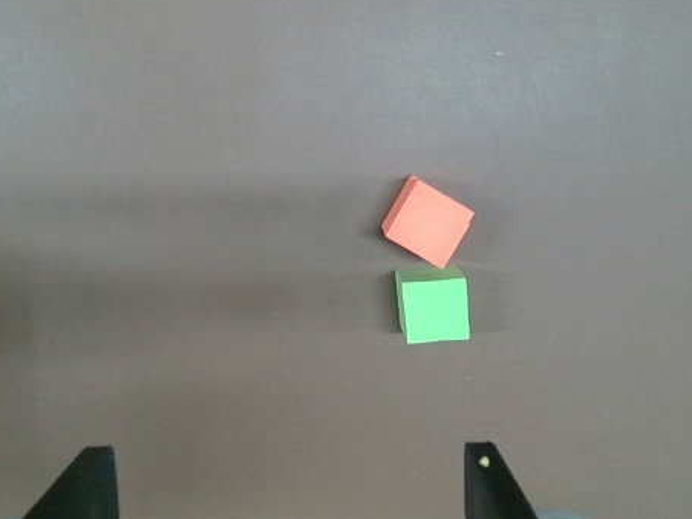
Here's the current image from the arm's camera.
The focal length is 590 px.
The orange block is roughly 6.7 centimeters across.
